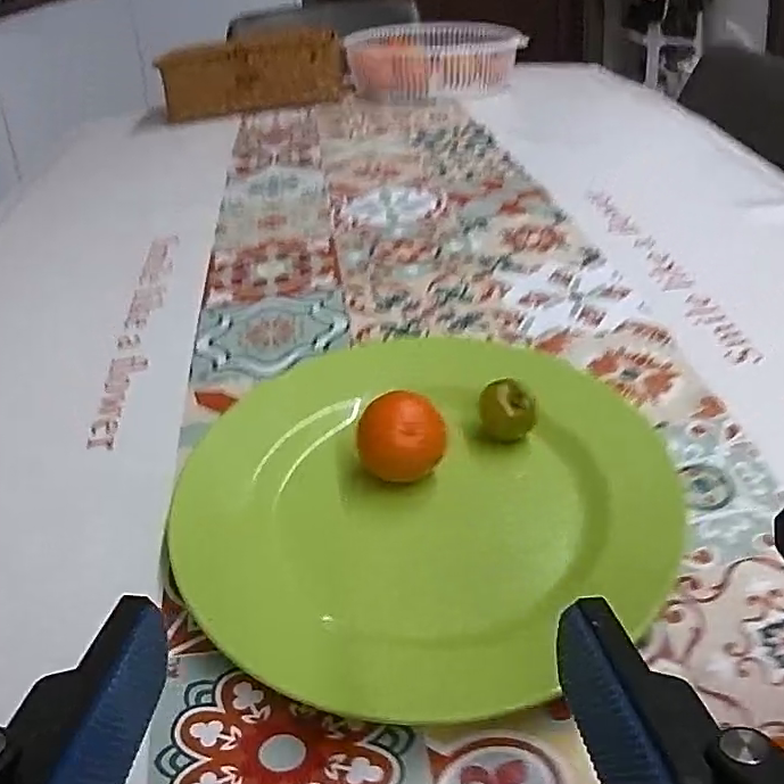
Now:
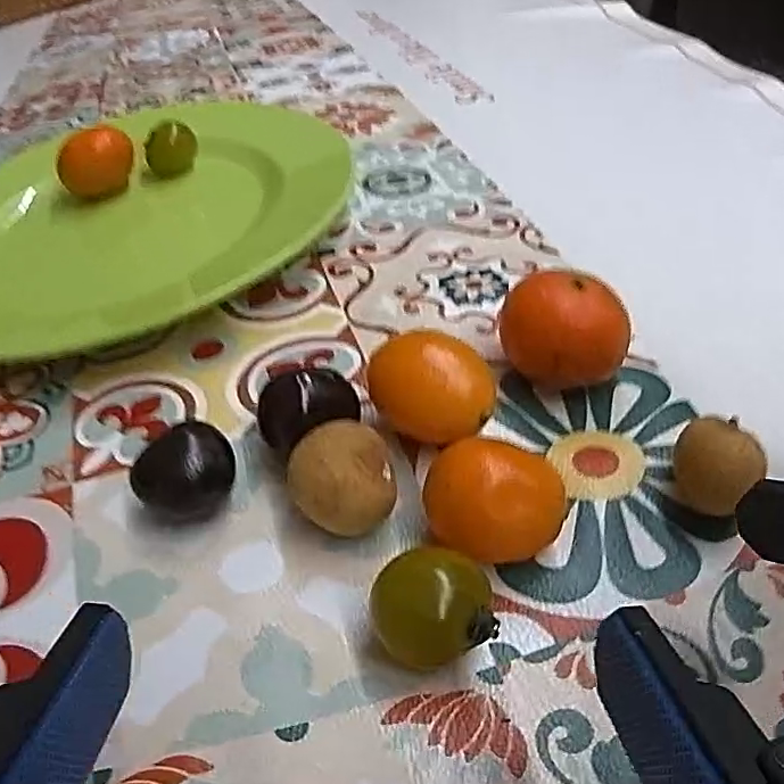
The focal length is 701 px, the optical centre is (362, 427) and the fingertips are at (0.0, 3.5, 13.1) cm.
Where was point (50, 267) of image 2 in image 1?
[368, 577]
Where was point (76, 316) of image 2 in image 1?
[418, 665]
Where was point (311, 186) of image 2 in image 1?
[645, 517]
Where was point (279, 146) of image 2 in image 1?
[595, 438]
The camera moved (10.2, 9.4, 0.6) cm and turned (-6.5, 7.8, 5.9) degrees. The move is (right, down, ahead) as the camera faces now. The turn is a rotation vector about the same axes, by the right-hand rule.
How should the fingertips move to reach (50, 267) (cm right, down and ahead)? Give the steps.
In image 1: (368, 577)
Lens distortion: too large to triangulate
Depth by eye ≈ 28.2 cm
Right of the camera ≈ -13.7 cm
Down from the camera ≈ -7.0 cm
Offset = (right, down, depth) - fingertips = (-13.7, -7.0, 28.2) - (0.0, 3.5, 13.1) = (-13.7, -10.5, 15.1) cm
Would closing now pinch that exact spot? no
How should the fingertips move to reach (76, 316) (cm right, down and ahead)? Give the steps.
In image 1: (418, 665)
Lens distortion: too large to triangulate
Depth by eye ≈ 24.3 cm
Right of the camera ≈ -10.6 cm
Down from the camera ≈ -4.1 cm
Offset = (right, down, depth) - fingertips = (-10.6, -4.1, 24.3) - (0.0, 3.5, 13.1) = (-10.6, -7.6, 11.2) cm
Would closing now pinch that exact spot? no
